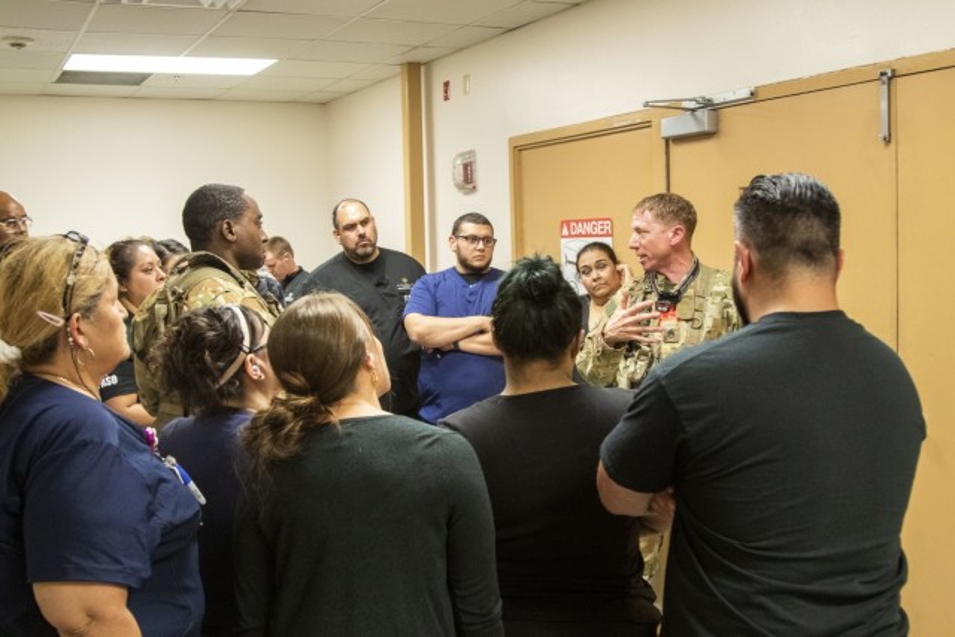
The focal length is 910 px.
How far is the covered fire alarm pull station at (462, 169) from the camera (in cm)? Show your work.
Edge pixels: (463, 151), (464, 194)
Actual size ≈ 27.2 cm
Size in pixels = sqrt((464 - 463)^2 + (194 - 151)^2) = 43 px
Distance from the camera = focal length * actual size / size in pixels = 910 * 27.2 / 43 = 575.6 cm
